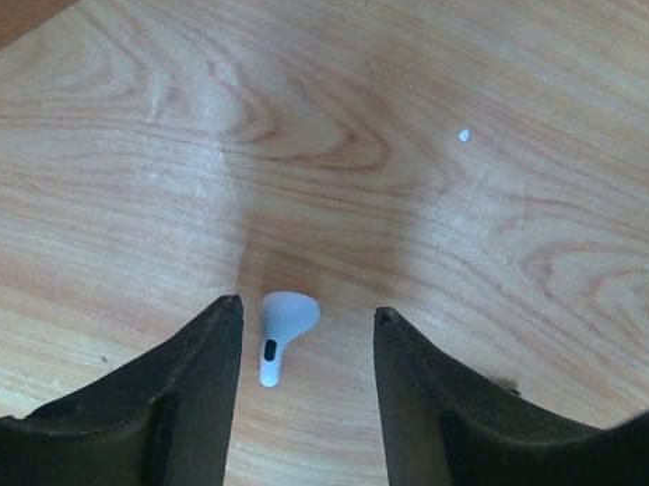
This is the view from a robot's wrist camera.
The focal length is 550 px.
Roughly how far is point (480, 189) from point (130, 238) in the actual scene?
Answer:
9.6 cm
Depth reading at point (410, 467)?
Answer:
9.1 cm
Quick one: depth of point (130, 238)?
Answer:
15.1 cm
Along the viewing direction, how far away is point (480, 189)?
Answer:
14.5 cm
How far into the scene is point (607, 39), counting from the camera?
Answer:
13.2 cm
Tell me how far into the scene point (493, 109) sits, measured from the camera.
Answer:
13.8 cm
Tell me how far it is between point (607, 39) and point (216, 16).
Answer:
9.4 cm
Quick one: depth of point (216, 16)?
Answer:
13.1 cm
